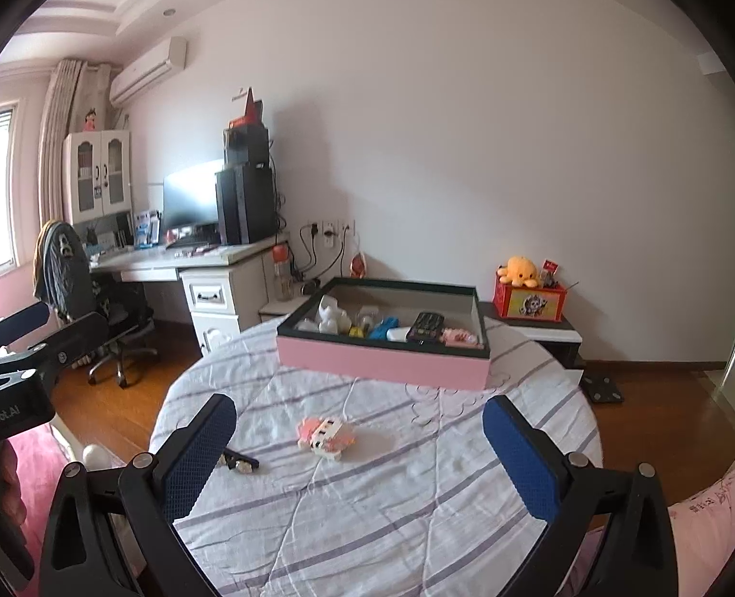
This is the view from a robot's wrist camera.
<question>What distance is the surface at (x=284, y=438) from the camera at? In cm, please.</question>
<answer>It's roughly 26.8 centimetres from the lens.</answer>
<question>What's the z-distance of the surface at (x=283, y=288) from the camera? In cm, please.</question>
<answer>Roughly 136.2 centimetres from the viewpoint.</answer>
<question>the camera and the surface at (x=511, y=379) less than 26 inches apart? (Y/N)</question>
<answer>Y.</answer>
